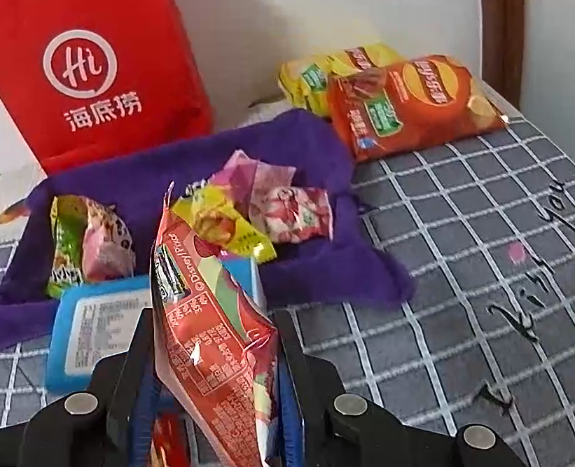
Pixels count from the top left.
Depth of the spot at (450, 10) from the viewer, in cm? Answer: 56.9cm
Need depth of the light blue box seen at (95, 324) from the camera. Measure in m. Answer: 0.275m
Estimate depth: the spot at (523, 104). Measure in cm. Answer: 62.6cm
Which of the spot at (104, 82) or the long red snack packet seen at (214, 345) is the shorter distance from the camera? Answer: The long red snack packet seen at (214, 345)
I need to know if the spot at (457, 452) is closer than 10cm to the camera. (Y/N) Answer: Y
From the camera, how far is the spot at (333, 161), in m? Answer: 0.393m
